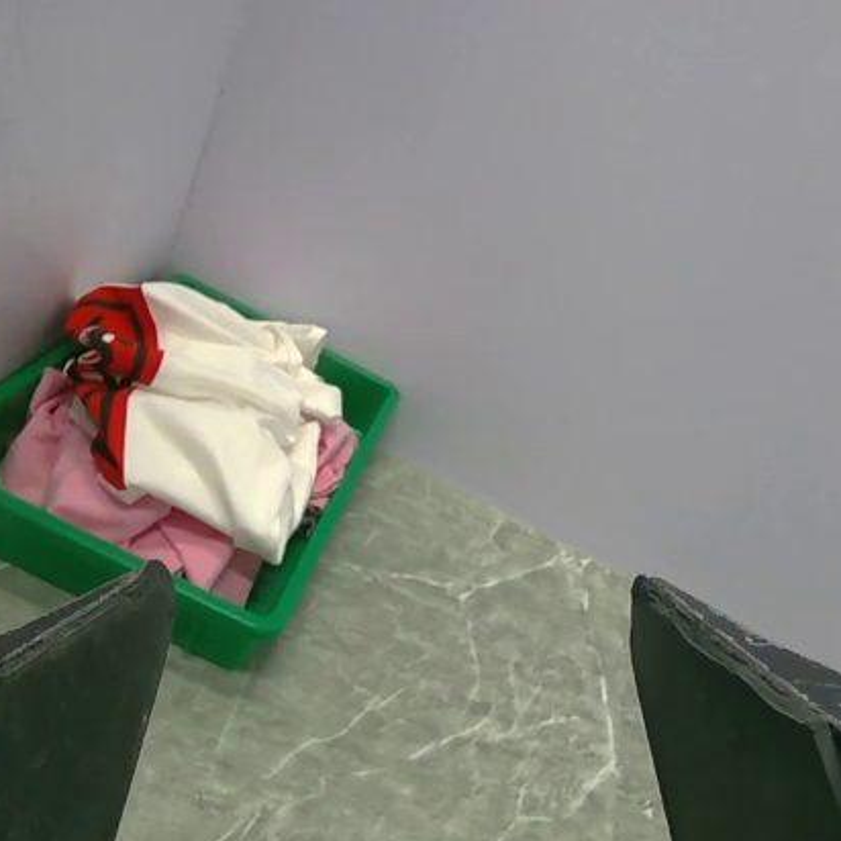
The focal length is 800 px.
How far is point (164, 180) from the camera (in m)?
0.663
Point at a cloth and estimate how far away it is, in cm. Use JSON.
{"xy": [176, 368], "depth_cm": 53.1}
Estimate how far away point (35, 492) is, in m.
0.523
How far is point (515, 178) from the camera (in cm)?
67.6
